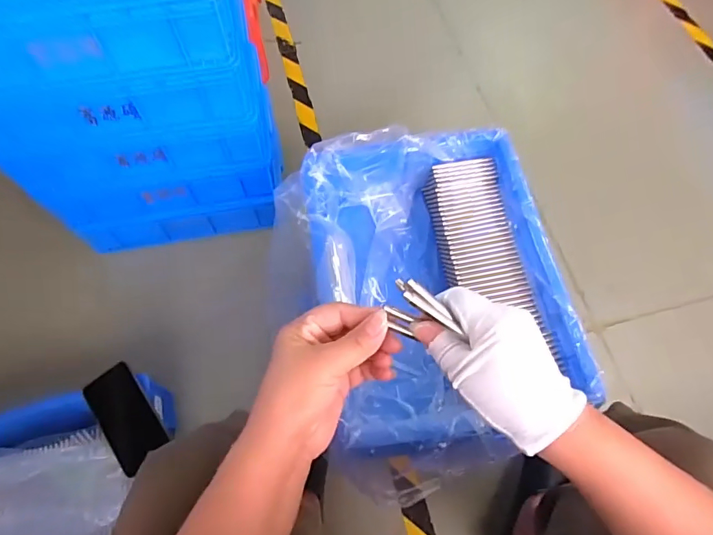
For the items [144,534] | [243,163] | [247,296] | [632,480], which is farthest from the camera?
[247,296]

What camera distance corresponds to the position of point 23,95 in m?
0.614

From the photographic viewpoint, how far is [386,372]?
362 mm

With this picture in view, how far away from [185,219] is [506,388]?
75.7 centimetres

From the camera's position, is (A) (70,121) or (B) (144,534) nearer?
(B) (144,534)

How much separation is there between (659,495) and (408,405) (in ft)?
1.151

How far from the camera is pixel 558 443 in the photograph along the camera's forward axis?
0.951 feet

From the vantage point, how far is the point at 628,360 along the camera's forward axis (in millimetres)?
838

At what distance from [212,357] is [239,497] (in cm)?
67.3

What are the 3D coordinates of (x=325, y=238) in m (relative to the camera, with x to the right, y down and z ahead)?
(-0.041, -0.039, 0.611)

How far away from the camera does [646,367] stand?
0.822 m

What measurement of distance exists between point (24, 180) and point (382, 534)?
78.2 cm

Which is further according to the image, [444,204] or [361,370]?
[444,204]

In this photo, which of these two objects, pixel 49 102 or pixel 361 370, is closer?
pixel 361 370

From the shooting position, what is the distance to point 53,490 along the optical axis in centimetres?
62.8

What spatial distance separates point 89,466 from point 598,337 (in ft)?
2.850

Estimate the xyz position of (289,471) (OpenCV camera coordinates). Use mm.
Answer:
(-45, 137, 313)

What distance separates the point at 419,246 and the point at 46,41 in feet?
1.812

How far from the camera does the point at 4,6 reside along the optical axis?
1.703 feet

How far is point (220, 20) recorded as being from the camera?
566mm

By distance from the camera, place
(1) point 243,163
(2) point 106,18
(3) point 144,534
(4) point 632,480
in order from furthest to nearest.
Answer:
(1) point 243,163
(2) point 106,18
(3) point 144,534
(4) point 632,480

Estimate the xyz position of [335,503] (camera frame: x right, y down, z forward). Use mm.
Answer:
(-34, 377, 747)

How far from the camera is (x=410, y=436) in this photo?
502 mm
